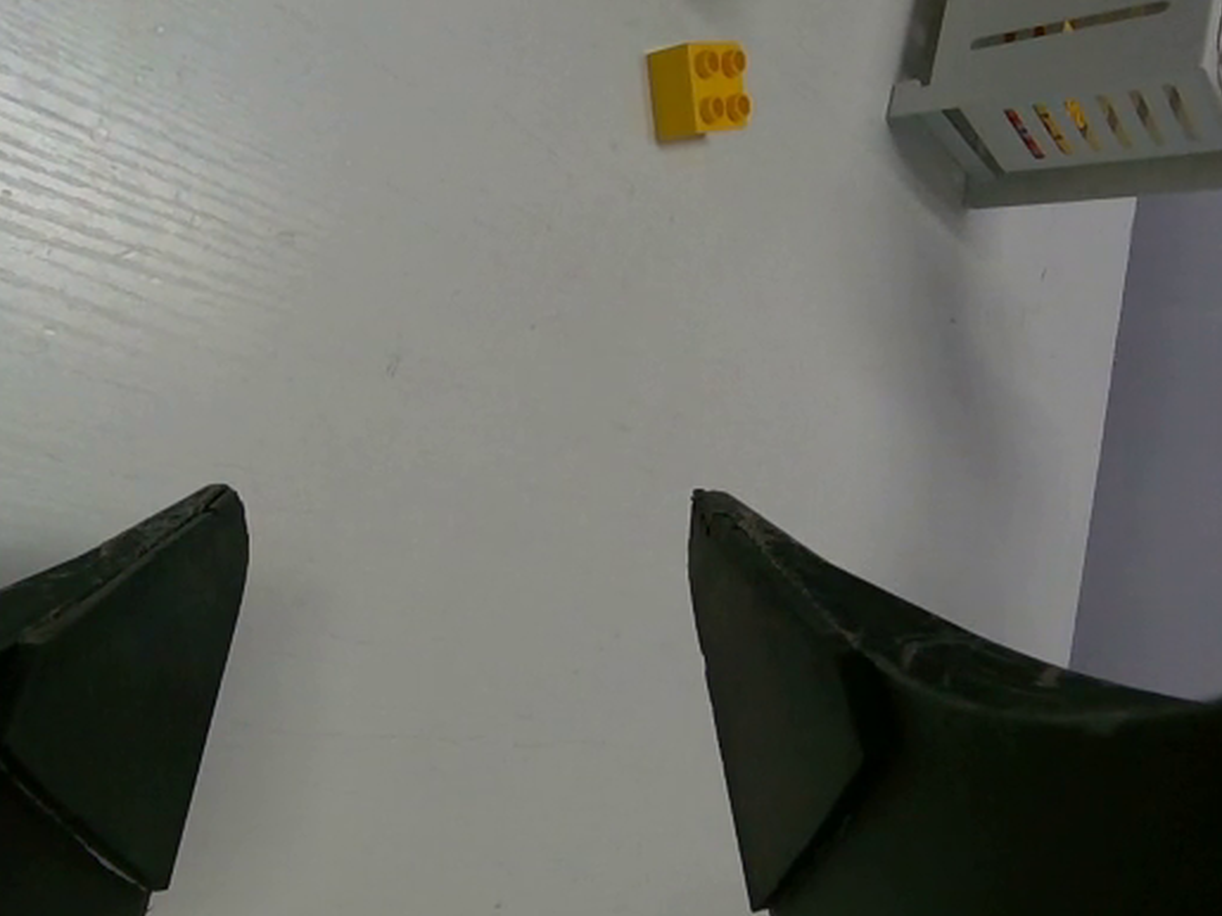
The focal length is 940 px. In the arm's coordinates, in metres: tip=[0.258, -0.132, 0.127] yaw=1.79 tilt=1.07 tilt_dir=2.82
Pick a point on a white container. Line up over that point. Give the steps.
White container: pixel (1109, 22)
Where the gripper would land: (163, 461)
Offset right in the picture: about 0.369 m
Offset up in the picture: about 0.173 m
Picture right, in the arm's axes = (cos(yaw), sin(yaw)) = (cos(1.79), sin(1.79)) = (-0.217, 0.976)
Picture up, in the arm's axes = (-sin(yaw), cos(yaw)) = (-0.976, -0.217)
Move = offset right * picture right + offset up * picture up = 0.369 * (-0.217, 0.976) + 0.173 * (-0.976, -0.217) = (-0.249, 0.323) m
Goal = tip + move = (0.258, -0.132) + (-0.249, 0.323) = (0.009, 0.191) m
Length of the move = sqrt((-0.249)^2 + 0.323^2) = 0.408 m
Lined up before moving (within 0.02 m)? 0.408 >= 0.02, so no
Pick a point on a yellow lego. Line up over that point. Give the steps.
Yellow lego: pixel (701, 98)
Where the gripper would land: (163, 461)
Offset right in the picture: about 0.188 m
Offset up in the picture: about 0.121 m
Picture right, in the arm's axes = (cos(yaw), sin(yaw)) = (cos(1.79), sin(1.79)) = (-0.217, 0.976)
Picture up, in the arm's axes = (-sin(yaw), cos(yaw)) = (-0.976, -0.217)
Move = offset right * picture right + offset up * picture up = 0.188 * (-0.217, 0.976) + 0.121 * (-0.976, -0.217) = (-0.159, 0.157) m
Goal = tip + move = (0.258, -0.132) + (-0.159, 0.157) = (0.099, 0.025) m
Length of the move = sqrt((-0.159)^2 + 0.157^2) = 0.223 m
Lined up before moving (within 0.02 m)? 0.223 >= 0.02, so no
